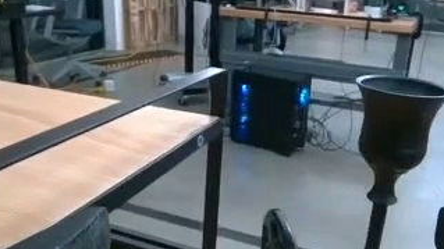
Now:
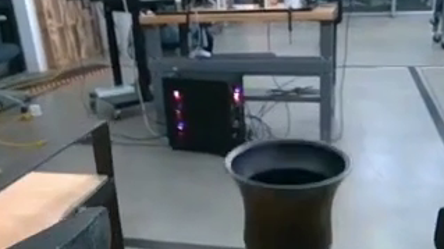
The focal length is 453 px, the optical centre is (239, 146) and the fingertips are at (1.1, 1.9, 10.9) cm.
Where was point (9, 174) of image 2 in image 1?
[128, 105]
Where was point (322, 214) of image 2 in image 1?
[426, 119]
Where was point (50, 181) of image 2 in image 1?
[167, 114]
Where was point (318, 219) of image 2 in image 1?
[422, 122]
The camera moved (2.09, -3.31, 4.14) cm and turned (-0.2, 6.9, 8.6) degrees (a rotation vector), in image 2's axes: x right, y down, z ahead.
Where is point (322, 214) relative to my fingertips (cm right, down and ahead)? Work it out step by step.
Match in image 1: (426, 119)
Lens distortion: small
Without the rotation = (426, 119) rotated by (0.2, -6.9, -8.6) degrees = (359, 96)
Parallax in y = 96 - 214 = -118 px
Pixels from centre = 96 - 146 = -50 px
Depth = (focal length * move down - pixels from centre * move ahead) / parallax = (453 * (-3.31) - (-50) * 4.14) / (-118) = (-1499.43 - (-207)) / (-118) = -1292.43 / (-118) = 11.0 cm
Right of the camera = (x - centre x) * depth / focal length = (322 - 239) * 11.0 / 453 = 2.0 cm
Down from the camera = (y - centre y) * depth / focal length = (214 - 146) * 11.0 / 453 = 1.7 cm
Offset = (right, down, depth) - fingertips = (2.0, 1.7, 11.0) - (1.1, 1.9, 10.9) = (0.9, -0.2, 0.1) cm
Between the fingers? yes
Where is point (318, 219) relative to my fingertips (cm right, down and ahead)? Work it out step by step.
Match in image 1: (422, 122)
Lens distortion: small
Without the rotation = (422, 122) rotated by (0.2, -6.9, -8.6) degrees = (356, 99)
Parallax in y = 99 - 219 = -120 px
Pixels from centre = 99 - 146 = -47 px
Depth = (focal length * move down - pixels from centre * move ahead) / parallax = (453 * (-3.31) - (-47) * 4.14) / (-120) = (-1499.43 - (-194.58)) / (-120) = -1304.85 / (-120) = 10.9 cm
Right of the camera = (x - centre x) * depth / focal length = (318 - 239) * 10.9 / 453 = 1.9 cm
Down from the camera = (y - centre y) * depth / focal length = (219 - 146) * 10.9 / 453 = 1.8 cm
Offset = (right, down, depth) - fingertips = (1.9, 1.8, 10.9) - (1.1, 1.9, 10.9) = (0.8, -0.1, 0.0) cm
Between the fingers? yes
